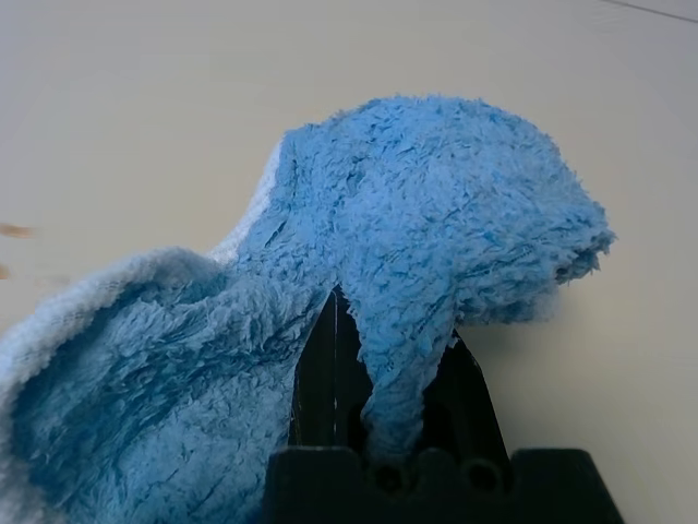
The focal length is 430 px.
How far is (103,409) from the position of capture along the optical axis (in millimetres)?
84

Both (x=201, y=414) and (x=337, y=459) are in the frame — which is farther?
(x=201, y=414)

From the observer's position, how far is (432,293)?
3.10 inches

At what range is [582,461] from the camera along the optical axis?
0.206 ft

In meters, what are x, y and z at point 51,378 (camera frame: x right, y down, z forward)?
(-0.054, 0.022, 0.078)

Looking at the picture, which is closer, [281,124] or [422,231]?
[422,231]

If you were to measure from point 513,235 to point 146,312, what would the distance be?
0.245 ft

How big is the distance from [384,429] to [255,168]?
135mm

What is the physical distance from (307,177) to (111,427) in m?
0.070

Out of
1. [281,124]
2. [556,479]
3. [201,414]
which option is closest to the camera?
[556,479]

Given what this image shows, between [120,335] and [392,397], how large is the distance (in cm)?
5.5

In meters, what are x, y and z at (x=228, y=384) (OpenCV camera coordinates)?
(-0.027, 0.029, 0.100)

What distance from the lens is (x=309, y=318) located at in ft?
0.342

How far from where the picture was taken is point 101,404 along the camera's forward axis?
0.084 m

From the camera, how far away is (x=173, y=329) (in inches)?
3.55

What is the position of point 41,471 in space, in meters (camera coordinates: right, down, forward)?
(-0.056, 0.039, 0.079)

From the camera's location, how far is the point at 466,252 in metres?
0.080

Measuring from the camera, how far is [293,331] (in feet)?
0.340

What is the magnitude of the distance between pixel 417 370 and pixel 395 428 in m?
0.012

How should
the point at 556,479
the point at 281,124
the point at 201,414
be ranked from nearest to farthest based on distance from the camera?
the point at 556,479 → the point at 201,414 → the point at 281,124

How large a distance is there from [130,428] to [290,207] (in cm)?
6.2

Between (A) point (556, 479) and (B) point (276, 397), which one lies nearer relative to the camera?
(A) point (556, 479)

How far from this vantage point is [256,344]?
0.101m
